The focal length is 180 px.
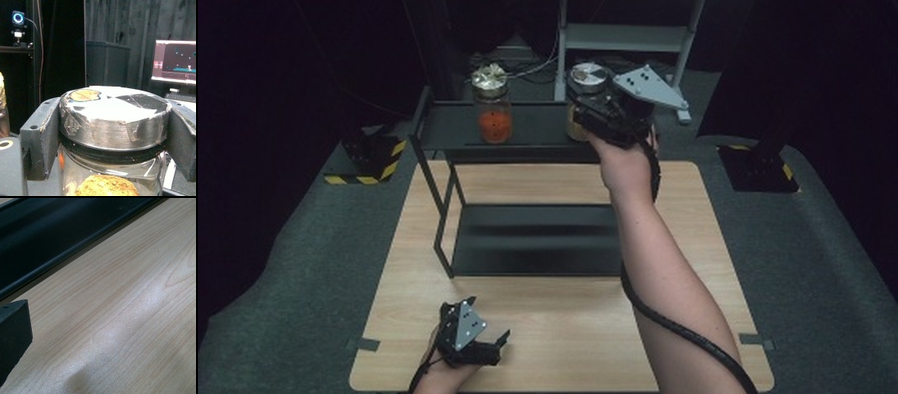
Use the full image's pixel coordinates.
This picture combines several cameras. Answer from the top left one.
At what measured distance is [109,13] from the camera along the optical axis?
2199mm

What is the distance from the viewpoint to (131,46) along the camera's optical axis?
220.5cm

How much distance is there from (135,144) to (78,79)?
1.211 m

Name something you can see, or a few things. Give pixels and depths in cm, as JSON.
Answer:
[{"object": "taped jar", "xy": [114, 122], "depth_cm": 7.1}]

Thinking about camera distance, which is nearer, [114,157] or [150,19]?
[114,157]

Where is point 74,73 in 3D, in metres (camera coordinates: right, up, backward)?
(-0.167, 0.178, -1.270)

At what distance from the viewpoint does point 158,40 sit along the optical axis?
6.024 feet

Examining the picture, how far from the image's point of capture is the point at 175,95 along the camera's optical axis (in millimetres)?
1761

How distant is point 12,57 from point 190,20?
178.7 centimetres

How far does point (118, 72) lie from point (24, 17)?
107.6cm

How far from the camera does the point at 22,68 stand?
4.314 ft

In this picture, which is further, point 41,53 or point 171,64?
point 171,64

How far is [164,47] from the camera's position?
1823 mm

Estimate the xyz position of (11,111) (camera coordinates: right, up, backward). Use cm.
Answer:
(-63.3, -9.9, -129.1)

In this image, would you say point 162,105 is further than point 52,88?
No

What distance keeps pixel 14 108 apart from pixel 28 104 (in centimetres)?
12.8

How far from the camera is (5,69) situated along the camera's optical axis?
1.194m

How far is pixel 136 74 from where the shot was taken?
2.218 m
